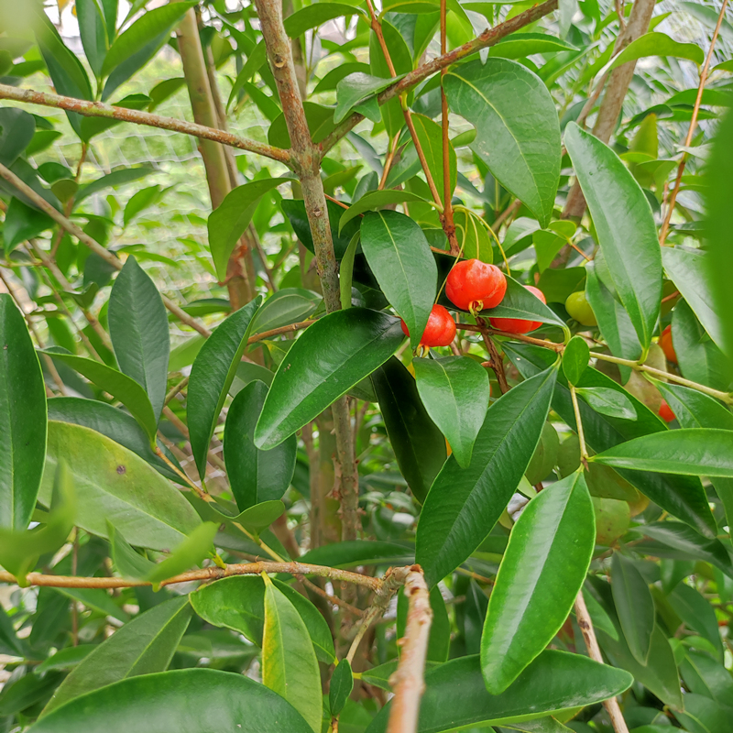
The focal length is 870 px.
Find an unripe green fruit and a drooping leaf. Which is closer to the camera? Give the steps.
Unripe green fruit: pixel (610, 519), depth: about 41.4 cm
Drooping leaf: pixel (620, 227), depth: about 31.8 cm
Depths: 31.8 < 41.4
Closer to the camera: drooping leaf
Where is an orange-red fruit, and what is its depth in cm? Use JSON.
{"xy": [475, 285], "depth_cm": 30.3}
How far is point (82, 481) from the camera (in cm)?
29.0
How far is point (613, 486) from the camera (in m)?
0.352
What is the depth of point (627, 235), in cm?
31.7
